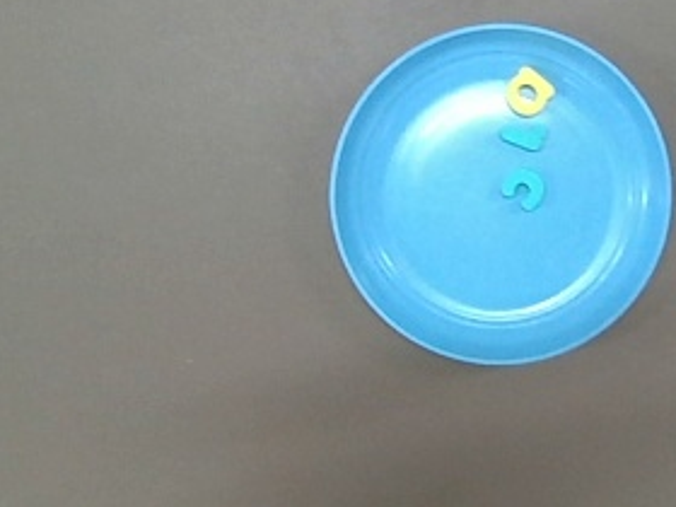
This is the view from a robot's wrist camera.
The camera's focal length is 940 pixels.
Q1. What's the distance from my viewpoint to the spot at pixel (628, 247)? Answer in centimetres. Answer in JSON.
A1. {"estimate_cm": 53.8}

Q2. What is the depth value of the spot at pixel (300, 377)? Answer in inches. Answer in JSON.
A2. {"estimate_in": 23.1}

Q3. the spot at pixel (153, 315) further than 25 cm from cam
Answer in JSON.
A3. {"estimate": true}

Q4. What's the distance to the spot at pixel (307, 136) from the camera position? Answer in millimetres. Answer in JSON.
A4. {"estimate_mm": 568}

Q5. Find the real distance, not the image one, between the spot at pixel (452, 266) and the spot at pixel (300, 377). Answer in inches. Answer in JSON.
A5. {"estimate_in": 4.6}

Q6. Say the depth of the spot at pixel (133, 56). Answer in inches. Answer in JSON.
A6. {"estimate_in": 22.6}

